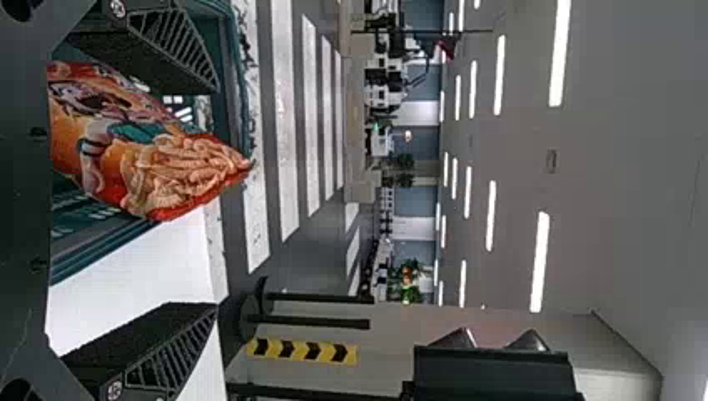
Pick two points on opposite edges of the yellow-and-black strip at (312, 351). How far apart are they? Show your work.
True size: about 77.7 cm
Edges: (247, 346), (355, 355)
Apparent size = sqrt((355 - 247)^2 + (355 - 346)^2) = 108 px
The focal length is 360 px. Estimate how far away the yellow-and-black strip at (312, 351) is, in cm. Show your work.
Depth = focal length * true size / apparent size = 360 * 77.7 / 108 = 259.0 cm
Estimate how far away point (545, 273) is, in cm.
398.4
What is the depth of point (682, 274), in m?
2.06
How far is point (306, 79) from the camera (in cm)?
404.4
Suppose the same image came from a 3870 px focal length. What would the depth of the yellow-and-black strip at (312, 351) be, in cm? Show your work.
Depth = focal length * true size / apparent size = 3870 * 77.7 / 108 = 2784.2 cm
